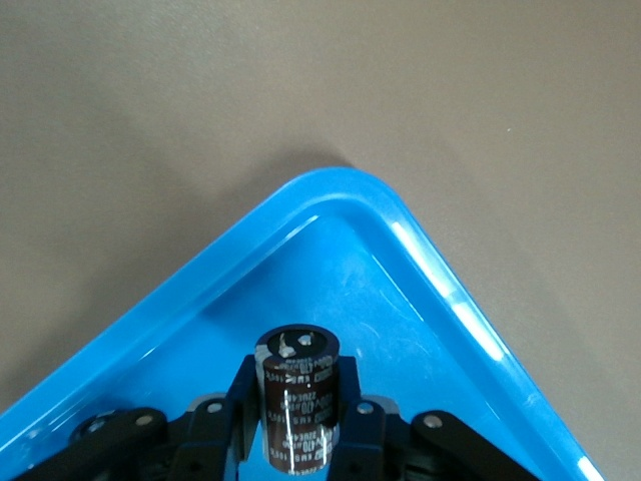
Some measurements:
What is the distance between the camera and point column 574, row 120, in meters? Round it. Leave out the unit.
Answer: 0.20
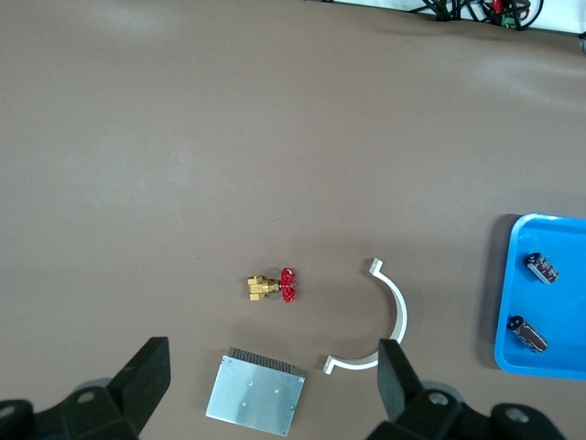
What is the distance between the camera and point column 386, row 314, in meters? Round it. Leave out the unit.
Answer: 0.59
